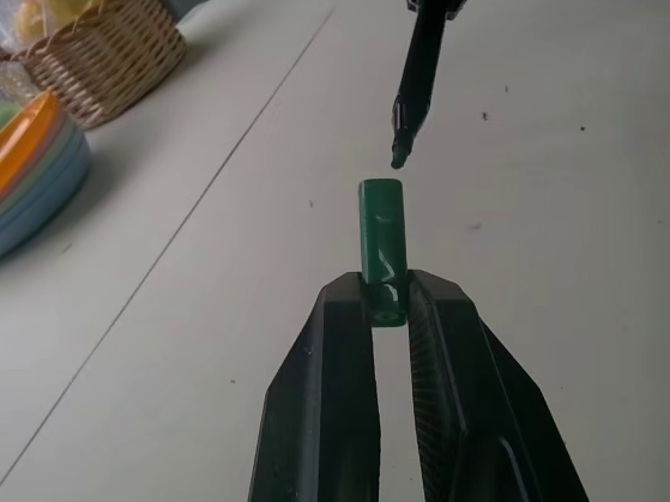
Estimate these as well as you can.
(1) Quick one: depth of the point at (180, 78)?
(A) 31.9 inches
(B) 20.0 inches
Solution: (B) 20.0 inches
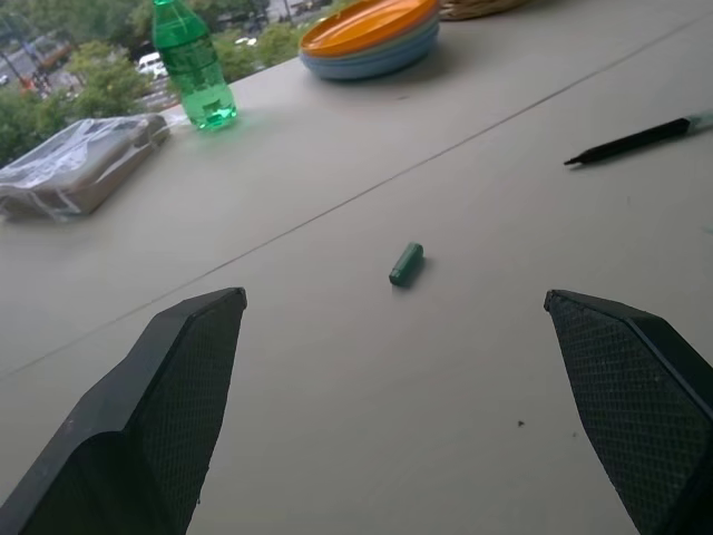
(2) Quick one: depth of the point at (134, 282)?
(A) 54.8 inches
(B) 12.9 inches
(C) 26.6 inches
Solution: (B) 12.9 inches
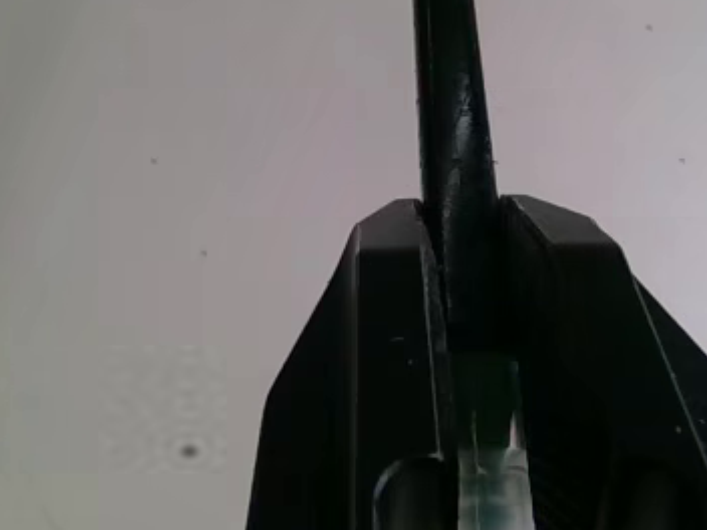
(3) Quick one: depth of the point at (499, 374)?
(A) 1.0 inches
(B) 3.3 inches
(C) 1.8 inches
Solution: (B) 3.3 inches
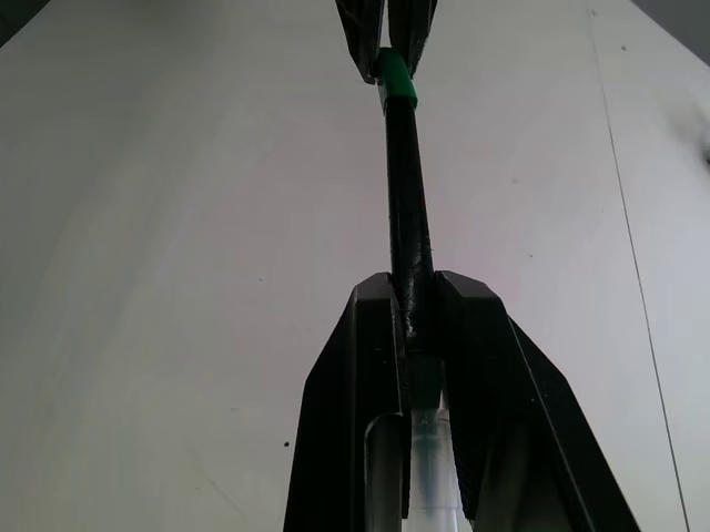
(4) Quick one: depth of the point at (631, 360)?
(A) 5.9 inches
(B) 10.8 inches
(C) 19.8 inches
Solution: (B) 10.8 inches
